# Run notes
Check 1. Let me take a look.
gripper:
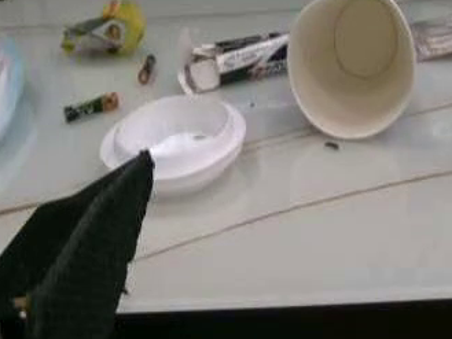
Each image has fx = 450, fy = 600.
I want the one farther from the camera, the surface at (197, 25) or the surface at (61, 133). the surface at (197, 25)
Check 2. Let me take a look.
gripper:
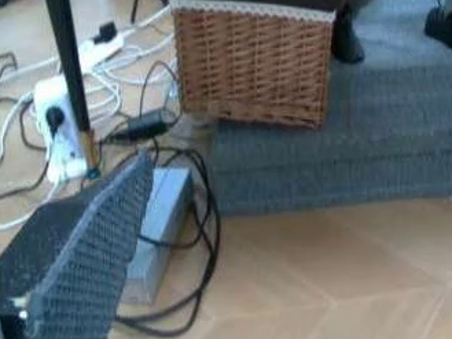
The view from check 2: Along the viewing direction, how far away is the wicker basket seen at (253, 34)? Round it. around 82 cm
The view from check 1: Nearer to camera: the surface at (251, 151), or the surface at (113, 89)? the surface at (251, 151)
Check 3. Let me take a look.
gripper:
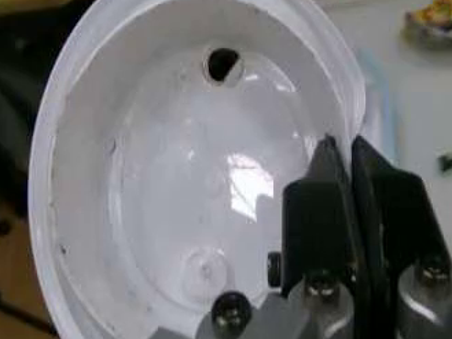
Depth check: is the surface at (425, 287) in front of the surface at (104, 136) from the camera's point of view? yes
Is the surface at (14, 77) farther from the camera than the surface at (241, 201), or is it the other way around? the surface at (14, 77)
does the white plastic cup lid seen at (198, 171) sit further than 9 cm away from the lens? yes
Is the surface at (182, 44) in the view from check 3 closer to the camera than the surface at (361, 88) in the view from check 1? yes
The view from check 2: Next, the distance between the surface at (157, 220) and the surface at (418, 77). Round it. around 63 cm
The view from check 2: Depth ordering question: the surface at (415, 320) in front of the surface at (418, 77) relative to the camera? yes
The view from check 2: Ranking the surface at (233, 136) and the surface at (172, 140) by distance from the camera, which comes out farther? the surface at (172, 140)
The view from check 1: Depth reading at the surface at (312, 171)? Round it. around 29 cm
